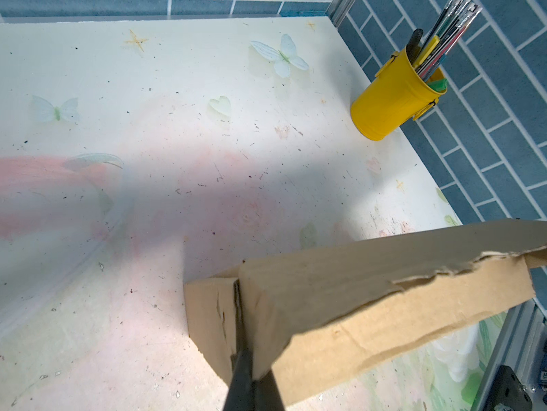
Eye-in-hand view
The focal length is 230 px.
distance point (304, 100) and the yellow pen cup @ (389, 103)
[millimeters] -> ~145 millimetres
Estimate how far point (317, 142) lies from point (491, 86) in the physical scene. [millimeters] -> ~358 millimetres
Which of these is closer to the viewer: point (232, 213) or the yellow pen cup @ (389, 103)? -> point (232, 213)
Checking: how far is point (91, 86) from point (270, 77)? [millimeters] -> ~273 millimetres
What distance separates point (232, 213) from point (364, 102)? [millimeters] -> ~343 millimetres
